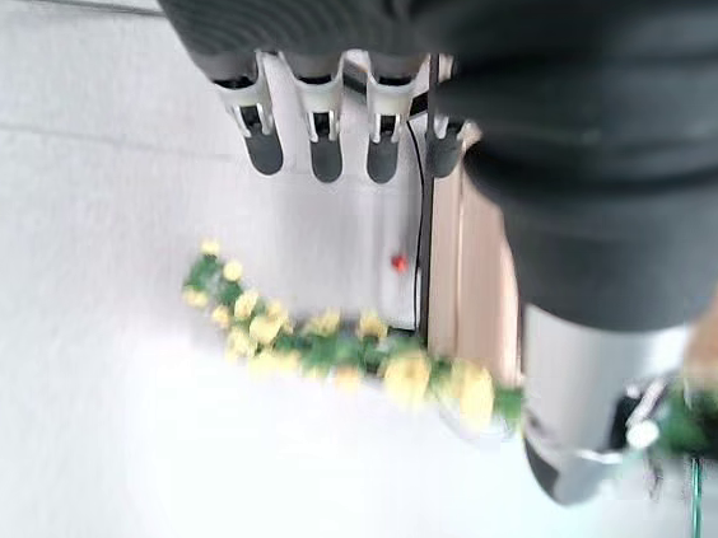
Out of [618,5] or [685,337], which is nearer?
[618,5]

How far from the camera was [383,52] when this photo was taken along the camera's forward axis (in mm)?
80

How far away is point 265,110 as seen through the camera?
14.7 cm

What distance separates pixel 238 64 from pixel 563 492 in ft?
0.432

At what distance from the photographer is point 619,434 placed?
0.078m

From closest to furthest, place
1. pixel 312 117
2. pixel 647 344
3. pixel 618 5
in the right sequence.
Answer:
pixel 618 5, pixel 647 344, pixel 312 117

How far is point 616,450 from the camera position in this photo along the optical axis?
0.080 meters

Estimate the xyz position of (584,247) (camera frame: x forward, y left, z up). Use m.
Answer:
(0.061, -0.035, 0.003)

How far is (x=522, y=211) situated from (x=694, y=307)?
32mm

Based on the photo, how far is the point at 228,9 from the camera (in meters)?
0.073

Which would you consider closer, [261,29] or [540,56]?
[540,56]

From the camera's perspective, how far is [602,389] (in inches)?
2.87

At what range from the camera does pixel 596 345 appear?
69mm

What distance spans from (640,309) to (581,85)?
0.120ft

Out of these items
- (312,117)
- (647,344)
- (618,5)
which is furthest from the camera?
(312,117)

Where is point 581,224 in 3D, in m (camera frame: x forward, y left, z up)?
(0.058, -0.032, 0.006)

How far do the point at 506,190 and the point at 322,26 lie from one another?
0.043 meters

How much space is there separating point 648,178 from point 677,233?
0.033 ft

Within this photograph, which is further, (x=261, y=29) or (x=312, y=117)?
(x=312, y=117)

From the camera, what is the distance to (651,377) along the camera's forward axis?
0.228 feet

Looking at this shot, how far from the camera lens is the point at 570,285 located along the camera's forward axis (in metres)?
0.066

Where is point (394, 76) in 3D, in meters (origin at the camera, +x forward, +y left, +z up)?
(0.130, -0.011, 0.061)

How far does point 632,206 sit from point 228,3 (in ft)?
0.233
